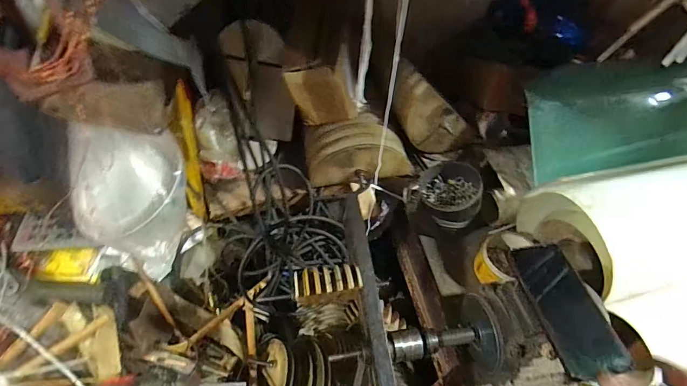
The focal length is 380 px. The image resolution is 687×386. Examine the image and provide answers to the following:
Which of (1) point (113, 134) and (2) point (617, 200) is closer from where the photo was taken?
(1) point (113, 134)

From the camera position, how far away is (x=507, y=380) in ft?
1.819

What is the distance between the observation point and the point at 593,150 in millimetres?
735

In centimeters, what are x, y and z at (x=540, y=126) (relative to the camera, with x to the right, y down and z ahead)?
(36.8, -12.3, 71.5)

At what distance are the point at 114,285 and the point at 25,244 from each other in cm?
16.1

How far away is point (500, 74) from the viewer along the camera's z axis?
75.4 centimetres

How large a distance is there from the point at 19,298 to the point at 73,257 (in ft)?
0.332

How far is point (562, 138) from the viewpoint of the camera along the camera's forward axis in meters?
0.723

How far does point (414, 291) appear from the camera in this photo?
85.5cm

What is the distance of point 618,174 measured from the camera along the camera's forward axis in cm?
63.3

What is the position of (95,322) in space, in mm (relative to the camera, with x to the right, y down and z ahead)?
(-433, 226, 667)

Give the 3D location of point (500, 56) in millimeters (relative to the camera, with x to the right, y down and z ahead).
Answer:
(306, -266, 746)

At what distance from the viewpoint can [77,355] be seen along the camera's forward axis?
0.667 m

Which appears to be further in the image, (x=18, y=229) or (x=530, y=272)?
(x=530, y=272)

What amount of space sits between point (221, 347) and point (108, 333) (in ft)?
0.640

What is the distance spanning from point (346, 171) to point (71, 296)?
548 millimetres

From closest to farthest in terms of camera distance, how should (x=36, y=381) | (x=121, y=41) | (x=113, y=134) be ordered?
(x=121, y=41) → (x=113, y=134) → (x=36, y=381)

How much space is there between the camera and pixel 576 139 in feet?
2.384

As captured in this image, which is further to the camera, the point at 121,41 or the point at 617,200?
the point at 617,200

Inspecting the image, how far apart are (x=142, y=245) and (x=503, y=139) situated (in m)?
0.708

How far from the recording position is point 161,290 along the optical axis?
705 millimetres

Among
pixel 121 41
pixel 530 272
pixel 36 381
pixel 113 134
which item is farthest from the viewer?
pixel 530 272

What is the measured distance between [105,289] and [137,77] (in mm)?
491
